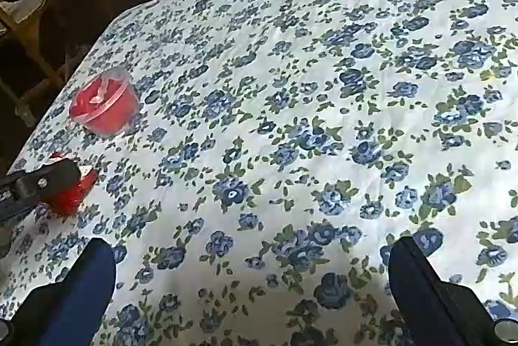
Which half of the picture would contain the tub at column 105, row 102, left or right, after a flip that keeps the left and right edges where they are? -> Left
If a hook dragged the tub at column 105, row 102 horizontally until it lined up with the picture's centre, would it move left or right? -> Right
With the camera held level facing north, which way from centre lies the wrapper, east or west? -> West
